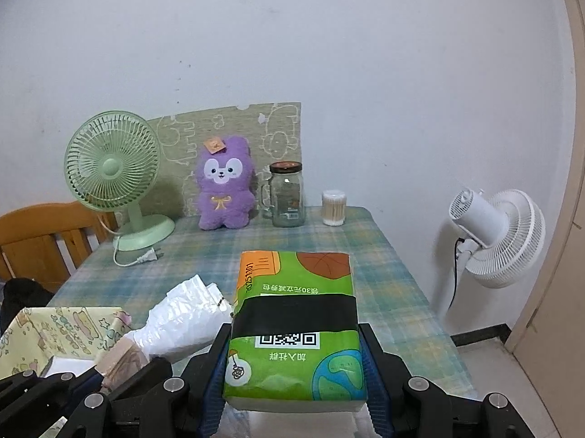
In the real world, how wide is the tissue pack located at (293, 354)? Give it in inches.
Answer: 1.9 inches
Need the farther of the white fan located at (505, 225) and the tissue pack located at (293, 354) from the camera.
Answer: the white fan
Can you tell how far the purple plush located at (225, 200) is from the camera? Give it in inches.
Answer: 23.8 inches
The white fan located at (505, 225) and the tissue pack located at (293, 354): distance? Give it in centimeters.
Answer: 73.0 centimeters
